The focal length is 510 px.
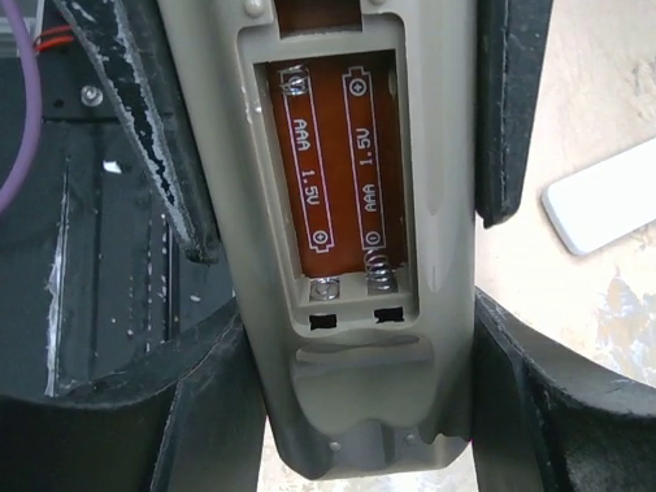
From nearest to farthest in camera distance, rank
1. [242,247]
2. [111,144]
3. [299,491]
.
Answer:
[242,247] → [299,491] → [111,144]

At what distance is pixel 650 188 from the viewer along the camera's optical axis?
34.7 centimetres

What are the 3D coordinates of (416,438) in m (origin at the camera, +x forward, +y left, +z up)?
(0.118, -0.021, -0.044)

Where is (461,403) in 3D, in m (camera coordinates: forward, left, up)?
(0.116, -0.031, -0.036)

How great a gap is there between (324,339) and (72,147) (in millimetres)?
300

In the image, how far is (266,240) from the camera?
0.094m

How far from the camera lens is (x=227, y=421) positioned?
0.097 meters

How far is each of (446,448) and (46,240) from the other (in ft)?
0.948

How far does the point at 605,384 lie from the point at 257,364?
6.8 cm

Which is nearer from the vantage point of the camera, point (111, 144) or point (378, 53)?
point (378, 53)

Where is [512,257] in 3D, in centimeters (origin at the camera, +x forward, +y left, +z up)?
(34.5, -12.8, -0.8)

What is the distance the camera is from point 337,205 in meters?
0.098

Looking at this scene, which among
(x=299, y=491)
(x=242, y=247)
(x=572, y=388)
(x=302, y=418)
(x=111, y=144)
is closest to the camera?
(x=572, y=388)

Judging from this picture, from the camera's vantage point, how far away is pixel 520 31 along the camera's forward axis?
73mm

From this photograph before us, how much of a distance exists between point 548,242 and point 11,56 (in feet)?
1.271

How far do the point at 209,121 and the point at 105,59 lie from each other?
17mm

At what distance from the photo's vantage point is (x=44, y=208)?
1.081 ft

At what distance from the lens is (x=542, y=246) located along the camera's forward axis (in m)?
0.349

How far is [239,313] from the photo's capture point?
115 millimetres

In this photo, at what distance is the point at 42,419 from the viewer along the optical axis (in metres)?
0.046

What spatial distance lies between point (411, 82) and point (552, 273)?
307 mm

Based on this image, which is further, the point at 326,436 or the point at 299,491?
the point at 299,491

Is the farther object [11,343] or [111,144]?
[111,144]
